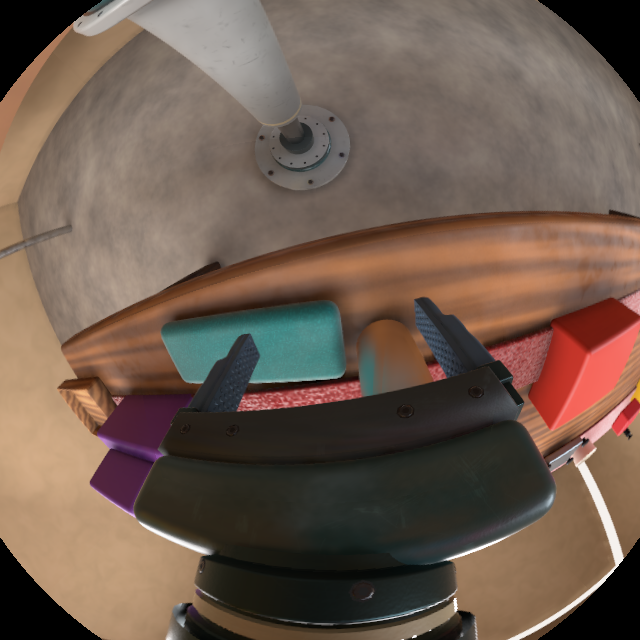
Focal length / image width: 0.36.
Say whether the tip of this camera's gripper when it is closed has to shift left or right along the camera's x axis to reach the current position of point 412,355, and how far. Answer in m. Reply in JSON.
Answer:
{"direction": "right", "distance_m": 0.064}

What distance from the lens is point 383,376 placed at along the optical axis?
6.14 inches

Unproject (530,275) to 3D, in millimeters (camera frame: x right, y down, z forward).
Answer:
(251, -53, 194)

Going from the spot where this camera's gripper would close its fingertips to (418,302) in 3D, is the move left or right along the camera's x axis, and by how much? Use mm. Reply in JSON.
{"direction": "right", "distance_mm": 52}

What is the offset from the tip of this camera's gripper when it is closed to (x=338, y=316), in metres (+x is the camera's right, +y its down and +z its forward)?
(0.009, -0.009, 0.063)

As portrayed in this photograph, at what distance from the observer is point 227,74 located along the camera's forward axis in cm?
16.9

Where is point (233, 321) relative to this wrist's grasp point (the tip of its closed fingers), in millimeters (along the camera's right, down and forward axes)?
(-94, -5, 68)

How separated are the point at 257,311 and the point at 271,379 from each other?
0.257 ft

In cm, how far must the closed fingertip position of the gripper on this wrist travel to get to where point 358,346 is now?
7.8

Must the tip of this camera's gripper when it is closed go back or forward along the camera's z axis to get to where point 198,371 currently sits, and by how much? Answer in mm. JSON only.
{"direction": "forward", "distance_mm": 100}

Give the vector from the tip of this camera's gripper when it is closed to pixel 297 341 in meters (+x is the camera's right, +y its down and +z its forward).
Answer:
(-0.030, 0.014, 0.069)

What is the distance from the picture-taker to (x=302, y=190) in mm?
853

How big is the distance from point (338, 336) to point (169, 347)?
0.659 ft

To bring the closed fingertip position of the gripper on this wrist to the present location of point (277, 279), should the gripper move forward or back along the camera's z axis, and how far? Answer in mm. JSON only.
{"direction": "forward", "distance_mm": 71}

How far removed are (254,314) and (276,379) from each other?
7.7 cm

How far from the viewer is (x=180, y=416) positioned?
0.072 metres

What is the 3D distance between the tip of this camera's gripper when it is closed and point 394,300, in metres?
0.102

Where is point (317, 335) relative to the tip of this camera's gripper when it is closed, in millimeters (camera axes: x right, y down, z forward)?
(-10, 8, 64)

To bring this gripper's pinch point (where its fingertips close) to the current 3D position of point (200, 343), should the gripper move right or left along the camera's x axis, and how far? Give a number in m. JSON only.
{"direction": "left", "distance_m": 0.139}

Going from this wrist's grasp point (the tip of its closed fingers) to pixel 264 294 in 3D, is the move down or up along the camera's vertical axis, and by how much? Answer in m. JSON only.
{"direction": "up", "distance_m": 0.032}
